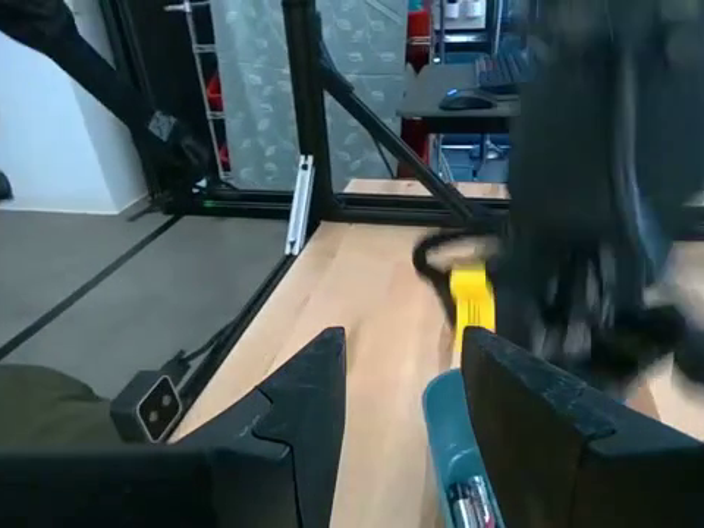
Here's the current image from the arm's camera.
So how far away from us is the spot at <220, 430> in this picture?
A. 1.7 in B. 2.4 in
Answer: B
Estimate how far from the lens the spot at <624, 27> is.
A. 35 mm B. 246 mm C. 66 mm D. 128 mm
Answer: D
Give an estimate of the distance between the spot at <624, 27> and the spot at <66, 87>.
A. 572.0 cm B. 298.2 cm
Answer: B
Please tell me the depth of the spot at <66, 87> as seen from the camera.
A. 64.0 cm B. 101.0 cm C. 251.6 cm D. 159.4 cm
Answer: C
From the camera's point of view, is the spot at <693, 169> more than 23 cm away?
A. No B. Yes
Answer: A
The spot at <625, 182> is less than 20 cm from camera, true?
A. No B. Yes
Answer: B
